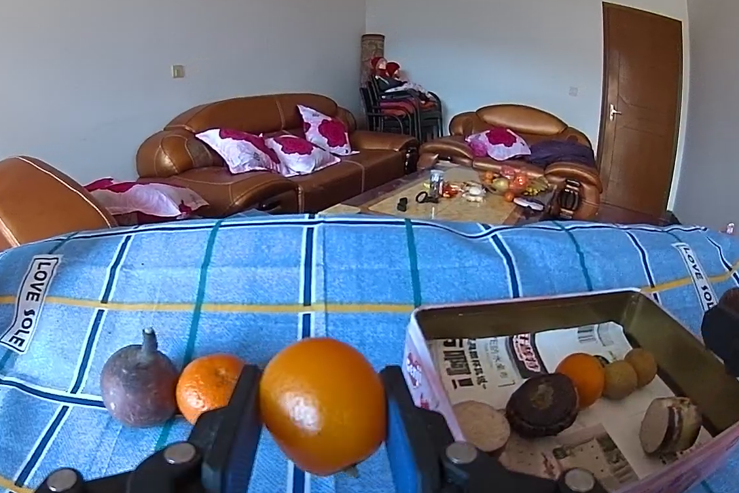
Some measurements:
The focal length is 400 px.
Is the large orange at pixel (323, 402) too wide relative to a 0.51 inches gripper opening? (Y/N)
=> Y
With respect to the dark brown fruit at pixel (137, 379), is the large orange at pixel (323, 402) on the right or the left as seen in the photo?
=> right
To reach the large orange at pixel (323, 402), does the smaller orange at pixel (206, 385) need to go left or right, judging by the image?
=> right
